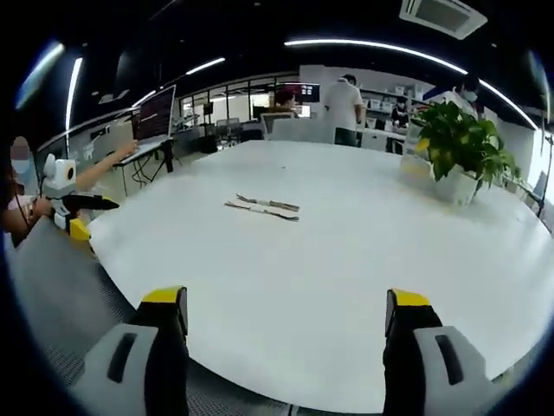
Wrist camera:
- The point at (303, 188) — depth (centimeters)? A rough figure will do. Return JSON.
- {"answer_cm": 48}
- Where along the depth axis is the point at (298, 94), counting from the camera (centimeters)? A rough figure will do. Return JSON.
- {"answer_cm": 290}
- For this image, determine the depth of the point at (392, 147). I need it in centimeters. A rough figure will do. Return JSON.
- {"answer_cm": 252}
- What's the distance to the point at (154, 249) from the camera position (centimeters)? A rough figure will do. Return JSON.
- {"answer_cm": 28}
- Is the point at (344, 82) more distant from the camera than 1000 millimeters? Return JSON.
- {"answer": true}
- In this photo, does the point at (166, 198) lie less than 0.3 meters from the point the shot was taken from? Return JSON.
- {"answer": false}
